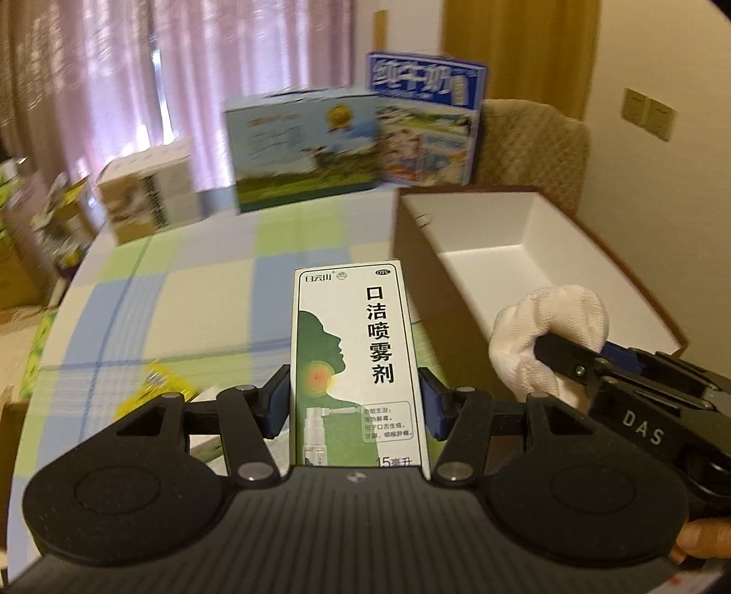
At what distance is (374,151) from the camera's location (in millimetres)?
608

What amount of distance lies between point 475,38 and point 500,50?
73mm

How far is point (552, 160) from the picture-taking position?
75.2cm

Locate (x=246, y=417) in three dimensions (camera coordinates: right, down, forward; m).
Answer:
(-0.029, 0.033, 0.082)

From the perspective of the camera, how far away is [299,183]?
59.7cm

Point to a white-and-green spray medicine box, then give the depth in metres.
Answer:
[359, 361], 0.136 metres

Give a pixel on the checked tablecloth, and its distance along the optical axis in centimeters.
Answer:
(192, 293), 44.1 centimeters

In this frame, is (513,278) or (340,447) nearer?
(340,447)

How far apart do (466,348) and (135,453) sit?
0.269 m

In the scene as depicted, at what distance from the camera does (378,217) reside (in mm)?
589

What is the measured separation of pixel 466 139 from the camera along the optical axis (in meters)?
0.581

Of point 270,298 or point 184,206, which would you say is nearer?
point 270,298

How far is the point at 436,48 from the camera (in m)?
0.586

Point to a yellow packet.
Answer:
(156, 389)

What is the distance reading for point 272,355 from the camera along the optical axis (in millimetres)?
373

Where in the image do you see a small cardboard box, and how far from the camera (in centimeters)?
(146,192), 48.9 centimeters

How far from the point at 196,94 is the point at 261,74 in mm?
291

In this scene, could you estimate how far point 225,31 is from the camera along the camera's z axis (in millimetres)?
1009

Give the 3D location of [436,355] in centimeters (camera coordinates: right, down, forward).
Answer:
(8.7, 7.1, 36.2)

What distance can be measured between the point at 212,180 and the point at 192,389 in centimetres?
137.4

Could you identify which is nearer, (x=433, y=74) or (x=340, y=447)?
(x=340, y=447)
